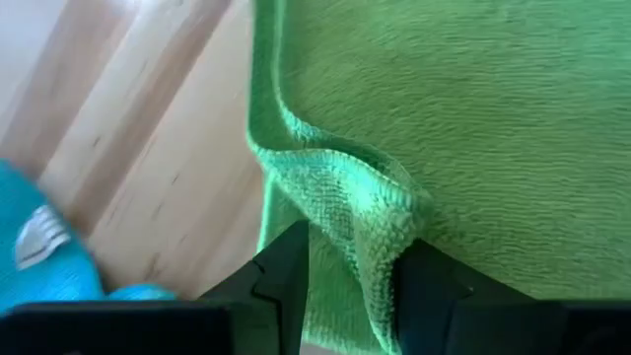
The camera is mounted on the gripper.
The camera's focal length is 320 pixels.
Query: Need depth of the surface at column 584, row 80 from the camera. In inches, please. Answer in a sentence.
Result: The depth is 4.2 inches.
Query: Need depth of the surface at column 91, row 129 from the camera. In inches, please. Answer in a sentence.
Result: The depth is 6.0 inches.
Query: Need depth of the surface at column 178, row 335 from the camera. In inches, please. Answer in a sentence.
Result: The depth is 1.4 inches.
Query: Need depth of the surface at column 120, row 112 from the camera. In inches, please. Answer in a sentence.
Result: The depth is 5.9 inches.
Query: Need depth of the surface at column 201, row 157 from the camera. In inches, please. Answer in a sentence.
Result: The depth is 5.5 inches.
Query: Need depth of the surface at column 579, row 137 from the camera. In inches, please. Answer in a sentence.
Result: The depth is 4.1 inches.
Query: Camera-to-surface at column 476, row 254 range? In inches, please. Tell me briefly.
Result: Close to 4.2 inches.
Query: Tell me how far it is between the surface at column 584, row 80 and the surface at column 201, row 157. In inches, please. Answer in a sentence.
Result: I'd say 5.8 inches.
